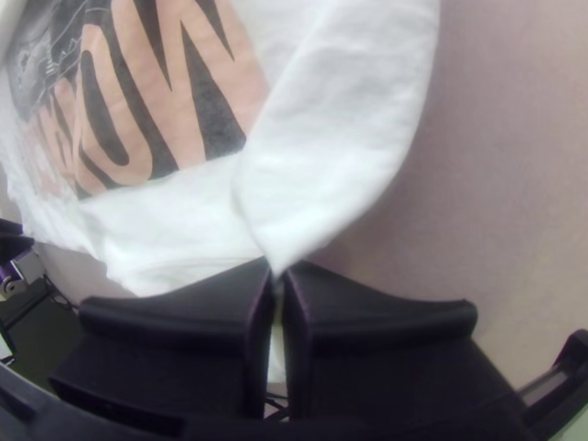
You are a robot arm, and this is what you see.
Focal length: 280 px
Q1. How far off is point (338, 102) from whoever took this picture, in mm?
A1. 95 millimetres

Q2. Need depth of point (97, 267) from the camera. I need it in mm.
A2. 264 millimetres

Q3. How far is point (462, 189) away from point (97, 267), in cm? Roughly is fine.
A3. 34 centimetres

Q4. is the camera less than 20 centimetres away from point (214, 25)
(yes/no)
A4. Yes

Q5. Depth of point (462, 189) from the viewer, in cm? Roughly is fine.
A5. 11 centimetres

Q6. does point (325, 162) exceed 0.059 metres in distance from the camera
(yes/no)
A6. Yes

